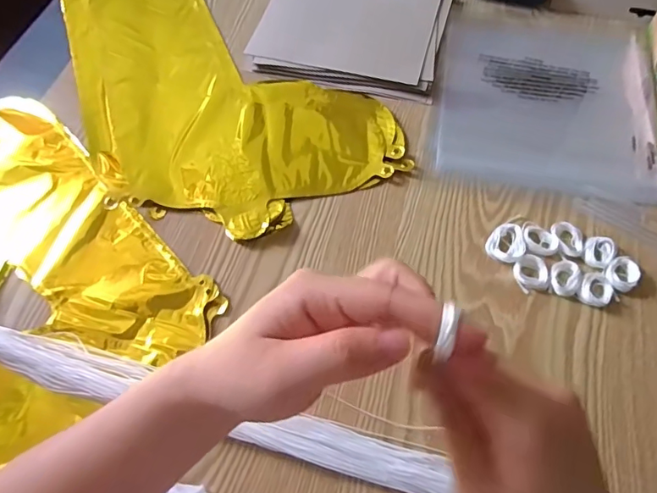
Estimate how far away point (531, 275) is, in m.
0.406
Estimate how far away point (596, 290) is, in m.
0.399
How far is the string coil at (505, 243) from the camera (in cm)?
42.8
